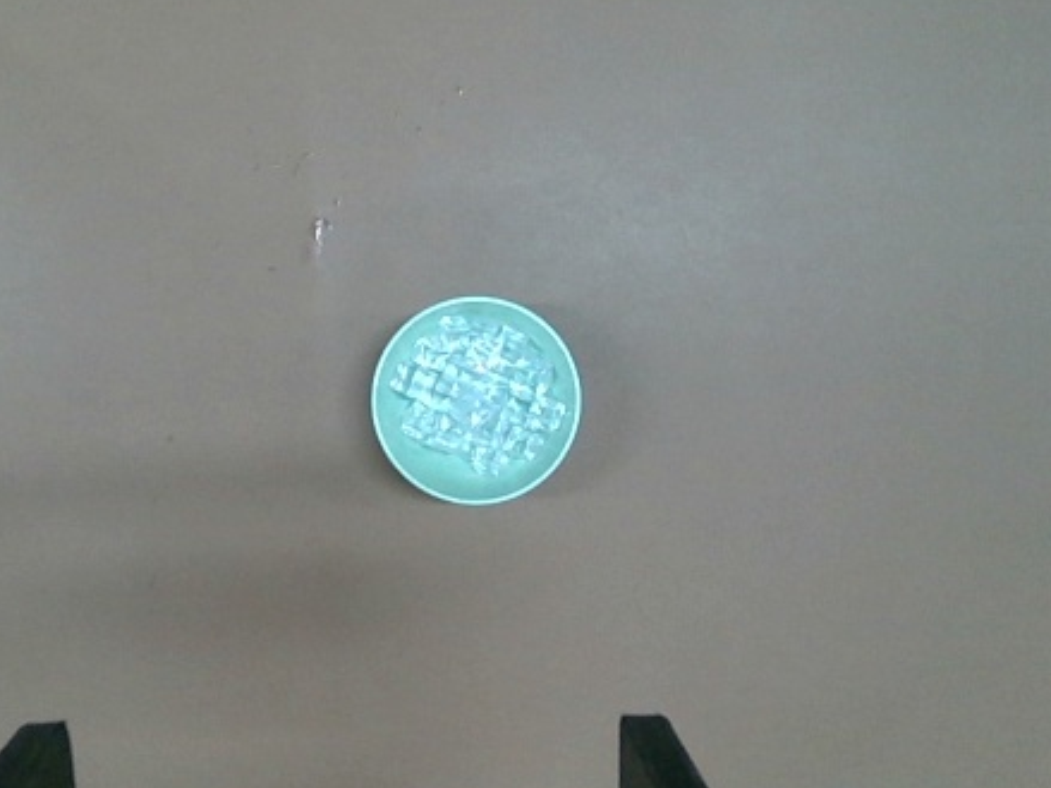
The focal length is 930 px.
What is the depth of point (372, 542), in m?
0.66
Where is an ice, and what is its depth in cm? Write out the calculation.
Pixel: (475, 396)
Opposite edges: (414, 344), (541, 446)
Span in the image = √((541 − 414)² + (446 − 344)²) = 163 px
Physical span ≈ 10.9 cm
Depth = focal length × physical span ÷ span in the image = 930 × 10.9 ÷ 163 = 62.2 cm
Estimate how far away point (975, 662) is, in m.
0.64
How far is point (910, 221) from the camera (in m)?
0.62
